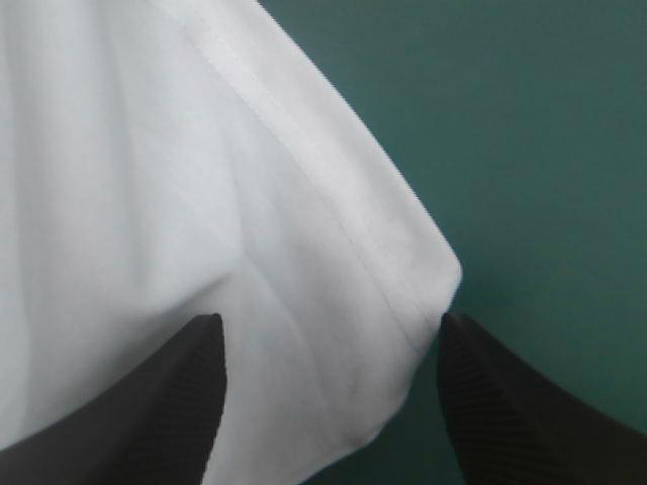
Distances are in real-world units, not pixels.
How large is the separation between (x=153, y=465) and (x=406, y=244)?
8.9 cm

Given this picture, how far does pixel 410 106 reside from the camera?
0.146 m

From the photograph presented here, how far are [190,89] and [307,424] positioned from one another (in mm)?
102

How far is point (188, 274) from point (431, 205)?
7.2 cm

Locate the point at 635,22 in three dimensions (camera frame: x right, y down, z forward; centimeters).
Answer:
(8.9, -5.6, 14.3)

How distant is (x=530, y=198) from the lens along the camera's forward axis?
14.6 cm

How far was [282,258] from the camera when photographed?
143mm

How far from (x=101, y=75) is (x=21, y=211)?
0.137ft

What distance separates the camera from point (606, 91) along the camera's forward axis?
0.144 meters

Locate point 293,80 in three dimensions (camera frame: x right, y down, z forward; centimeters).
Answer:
(-0.8, -4.0, 14.3)

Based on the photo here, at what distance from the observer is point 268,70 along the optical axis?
142 millimetres

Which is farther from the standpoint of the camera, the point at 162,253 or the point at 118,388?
the point at 162,253

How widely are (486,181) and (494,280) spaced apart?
0.029 meters

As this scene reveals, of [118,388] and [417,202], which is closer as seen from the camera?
[118,388]

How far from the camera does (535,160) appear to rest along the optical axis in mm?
146

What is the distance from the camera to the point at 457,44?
5.68 inches

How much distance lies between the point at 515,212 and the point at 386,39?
2.46 inches

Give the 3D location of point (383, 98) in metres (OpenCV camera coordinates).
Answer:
(0.018, -0.035, 0.146)

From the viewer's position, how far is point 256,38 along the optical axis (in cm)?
14.2

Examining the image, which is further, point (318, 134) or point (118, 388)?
point (318, 134)

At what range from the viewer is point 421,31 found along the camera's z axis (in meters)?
0.144
